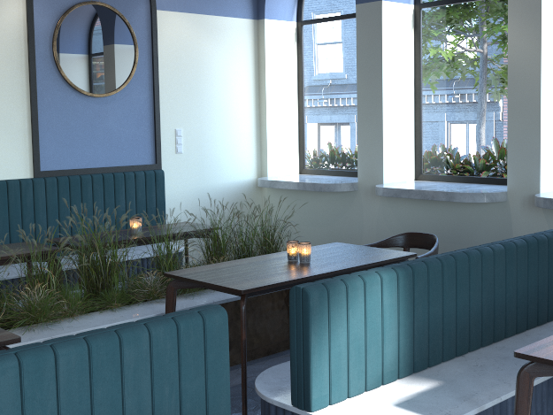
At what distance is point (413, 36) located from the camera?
24.4 feet

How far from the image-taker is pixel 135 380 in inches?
101

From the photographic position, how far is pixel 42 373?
234cm

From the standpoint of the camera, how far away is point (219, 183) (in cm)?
816

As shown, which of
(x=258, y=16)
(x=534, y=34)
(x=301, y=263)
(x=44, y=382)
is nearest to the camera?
(x=44, y=382)

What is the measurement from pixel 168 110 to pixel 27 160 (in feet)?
4.98

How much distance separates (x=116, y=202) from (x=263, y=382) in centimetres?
409

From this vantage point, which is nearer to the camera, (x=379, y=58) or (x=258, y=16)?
(x=379, y=58)

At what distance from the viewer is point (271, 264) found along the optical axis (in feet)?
15.4

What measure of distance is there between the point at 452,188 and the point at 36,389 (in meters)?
4.95

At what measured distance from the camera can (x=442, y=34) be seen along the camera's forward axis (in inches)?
284

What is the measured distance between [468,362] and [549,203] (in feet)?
7.94

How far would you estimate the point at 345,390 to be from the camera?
3252mm

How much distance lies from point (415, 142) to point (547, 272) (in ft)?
11.0

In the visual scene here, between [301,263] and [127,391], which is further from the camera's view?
[301,263]

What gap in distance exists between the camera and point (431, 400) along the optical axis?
3237 mm

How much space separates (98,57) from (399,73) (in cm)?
278

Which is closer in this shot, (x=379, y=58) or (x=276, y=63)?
(x=379, y=58)

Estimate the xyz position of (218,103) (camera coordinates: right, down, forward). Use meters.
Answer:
(-0.60, -1.07, 8.07)

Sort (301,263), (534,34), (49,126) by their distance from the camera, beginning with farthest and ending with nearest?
(49,126) → (534,34) → (301,263)

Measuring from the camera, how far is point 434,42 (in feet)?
23.9

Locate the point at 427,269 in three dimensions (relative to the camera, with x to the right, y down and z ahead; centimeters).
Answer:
(69, 28, 360)

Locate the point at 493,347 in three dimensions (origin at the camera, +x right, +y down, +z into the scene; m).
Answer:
(1.09, 0.70, 3.95)
